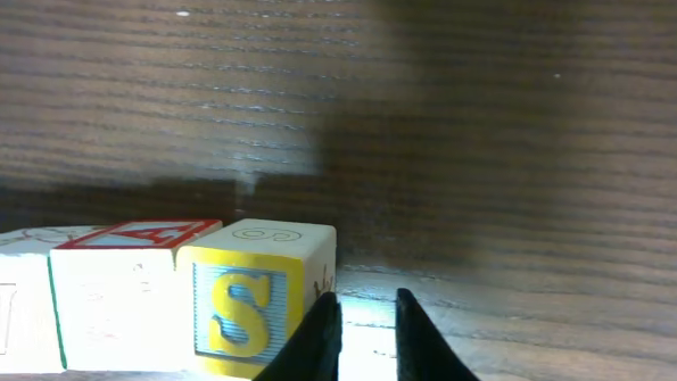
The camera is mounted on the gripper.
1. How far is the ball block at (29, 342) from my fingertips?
roughly 0.077 metres
